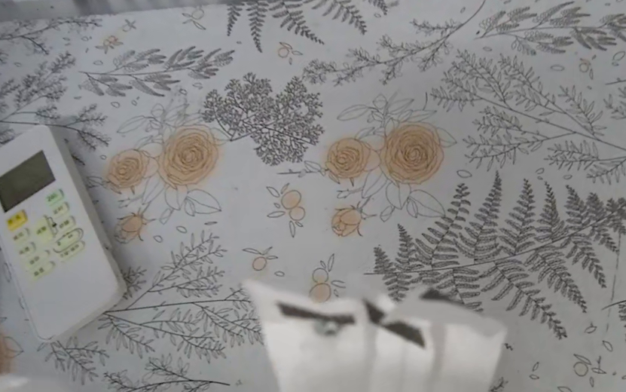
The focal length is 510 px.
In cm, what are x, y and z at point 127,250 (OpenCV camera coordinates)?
(-10.8, 3.6, 36.1)

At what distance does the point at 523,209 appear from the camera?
0.926 feet

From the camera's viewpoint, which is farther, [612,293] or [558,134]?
[558,134]

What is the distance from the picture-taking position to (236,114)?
0.375m

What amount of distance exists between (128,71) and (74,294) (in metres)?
0.153

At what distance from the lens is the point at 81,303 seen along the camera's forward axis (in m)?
0.337

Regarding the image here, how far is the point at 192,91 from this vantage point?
0.394 m

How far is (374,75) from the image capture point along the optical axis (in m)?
0.353

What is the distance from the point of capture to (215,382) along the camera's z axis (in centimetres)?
30.7

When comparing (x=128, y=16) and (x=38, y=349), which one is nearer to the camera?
(x=38, y=349)

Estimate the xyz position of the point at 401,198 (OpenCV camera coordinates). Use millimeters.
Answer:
(55, 2, 312)

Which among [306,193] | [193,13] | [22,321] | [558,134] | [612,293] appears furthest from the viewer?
[193,13]

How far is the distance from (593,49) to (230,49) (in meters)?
0.244

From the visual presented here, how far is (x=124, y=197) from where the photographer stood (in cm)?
37.7

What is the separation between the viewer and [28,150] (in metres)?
0.394

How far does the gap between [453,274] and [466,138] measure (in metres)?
0.083

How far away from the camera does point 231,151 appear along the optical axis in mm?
365

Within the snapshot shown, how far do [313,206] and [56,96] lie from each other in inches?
8.04

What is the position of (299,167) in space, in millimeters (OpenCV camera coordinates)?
(-4, -15, 344)

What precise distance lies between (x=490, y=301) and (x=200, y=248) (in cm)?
18.1

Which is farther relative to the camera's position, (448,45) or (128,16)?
(128,16)

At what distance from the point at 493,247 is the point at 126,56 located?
0.942ft

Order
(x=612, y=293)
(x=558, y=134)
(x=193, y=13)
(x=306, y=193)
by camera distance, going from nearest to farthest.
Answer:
(x=612, y=293) < (x=558, y=134) < (x=306, y=193) < (x=193, y=13)
